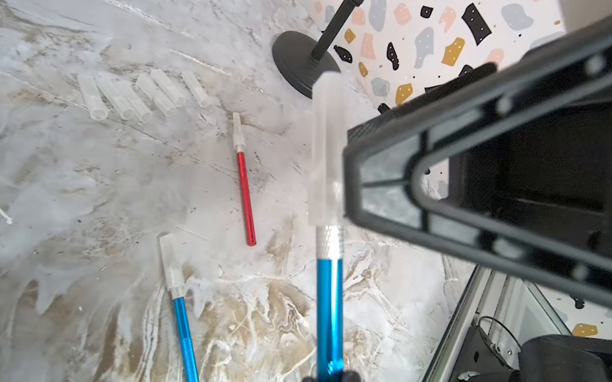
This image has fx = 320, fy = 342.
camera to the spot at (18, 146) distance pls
Its depth is about 24.2 centimetres.
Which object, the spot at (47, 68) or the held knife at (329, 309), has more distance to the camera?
Probably the spot at (47, 68).
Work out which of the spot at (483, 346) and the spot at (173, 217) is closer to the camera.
the spot at (173, 217)
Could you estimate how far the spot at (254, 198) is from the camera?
32.9 centimetres.
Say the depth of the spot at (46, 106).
26.6 centimetres from the camera.
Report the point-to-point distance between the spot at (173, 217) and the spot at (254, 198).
They're about 8.0 centimetres apart.
